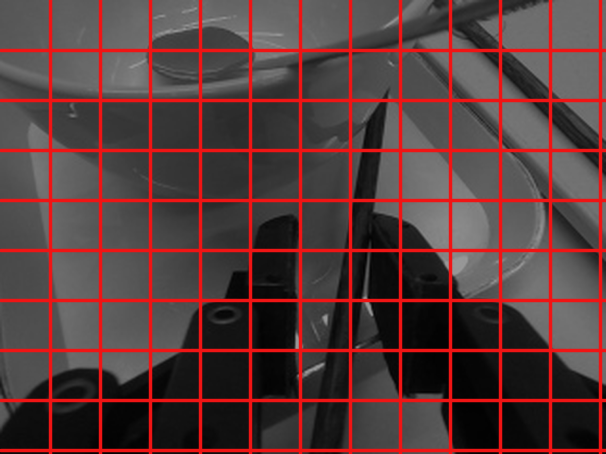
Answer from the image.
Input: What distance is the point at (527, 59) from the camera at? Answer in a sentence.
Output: From where the picture was taken, the point at (527, 59) is about 0.174 m away.
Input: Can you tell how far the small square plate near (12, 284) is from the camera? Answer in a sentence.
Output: Measured from the camera, the small square plate near (12, 284) is 0.105 m away.
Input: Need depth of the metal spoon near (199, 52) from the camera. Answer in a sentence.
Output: Seen from the camera, the metal spoon near (199, 52) lies at a depth of 0.142 m.
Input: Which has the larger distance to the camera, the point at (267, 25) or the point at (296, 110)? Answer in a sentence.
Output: Measured from the camera, the farther of the point at (267, 25) and the point at (296, 110) is the point at (267, 25).
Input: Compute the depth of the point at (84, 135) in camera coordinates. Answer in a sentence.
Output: The point at (84, 135) is at a depth of 0.081 m.
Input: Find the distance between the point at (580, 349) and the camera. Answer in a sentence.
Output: The point at (580, 349) is at a depth of 0.115 m.
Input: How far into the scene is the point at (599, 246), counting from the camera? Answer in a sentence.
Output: The range from the camera to the point at (599, 246) is 0.125 m.
